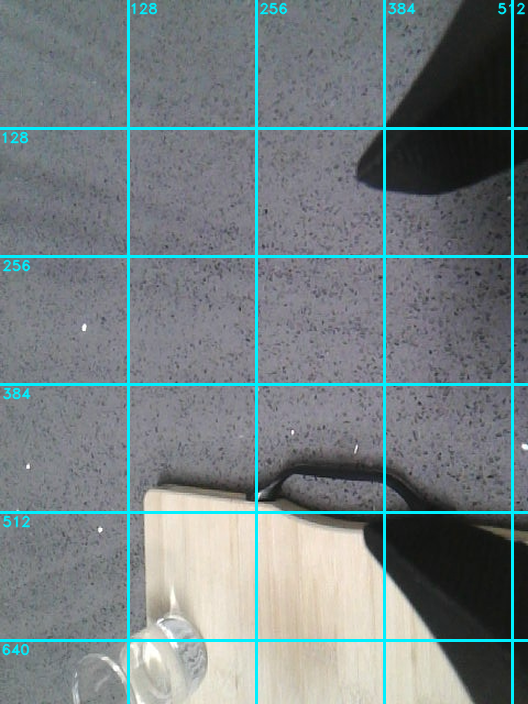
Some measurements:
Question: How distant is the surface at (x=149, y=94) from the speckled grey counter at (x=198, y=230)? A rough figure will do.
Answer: 112 millimeters

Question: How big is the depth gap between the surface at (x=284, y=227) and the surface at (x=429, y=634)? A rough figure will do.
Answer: 70 millimeters

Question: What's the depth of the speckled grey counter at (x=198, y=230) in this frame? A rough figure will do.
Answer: 355 millimeters

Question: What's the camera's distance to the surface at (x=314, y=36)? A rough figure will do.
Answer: 305 millimeters

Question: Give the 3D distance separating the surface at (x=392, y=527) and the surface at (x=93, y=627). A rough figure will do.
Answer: 385 millimeters

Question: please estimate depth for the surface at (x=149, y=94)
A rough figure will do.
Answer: 383 millimeters

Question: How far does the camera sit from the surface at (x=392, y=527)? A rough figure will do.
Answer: 104 millimeters

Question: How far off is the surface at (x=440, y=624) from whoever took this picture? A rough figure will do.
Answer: 83 millimeters

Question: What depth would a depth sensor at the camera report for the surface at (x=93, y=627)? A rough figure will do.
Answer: 412 millimeters

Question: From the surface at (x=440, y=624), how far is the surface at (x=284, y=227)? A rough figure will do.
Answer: 259 millimeters

